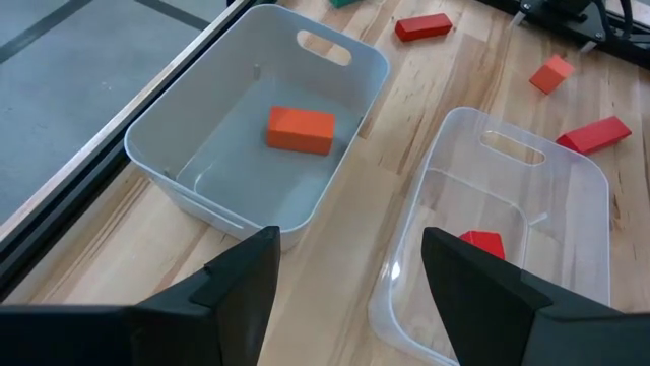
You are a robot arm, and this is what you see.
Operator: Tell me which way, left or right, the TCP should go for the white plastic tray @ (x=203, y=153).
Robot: It's left for the white plastic tray @ (x=203, y=153).
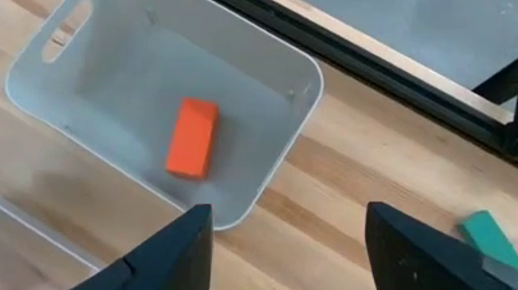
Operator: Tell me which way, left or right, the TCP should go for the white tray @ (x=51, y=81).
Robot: It's left for the white tray @ (x=51, y=81).
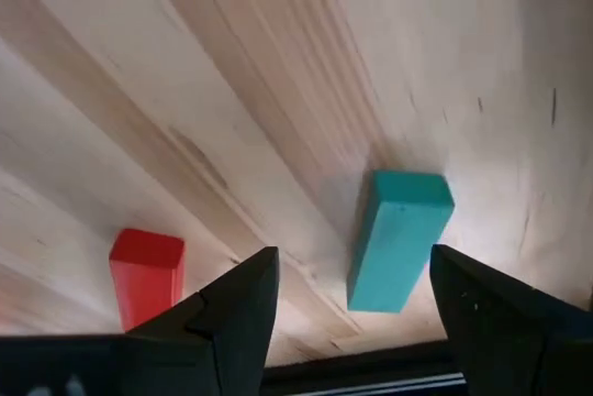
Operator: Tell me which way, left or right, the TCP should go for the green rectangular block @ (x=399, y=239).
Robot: It's right for the green rectangular block @ (x=399, y=239).
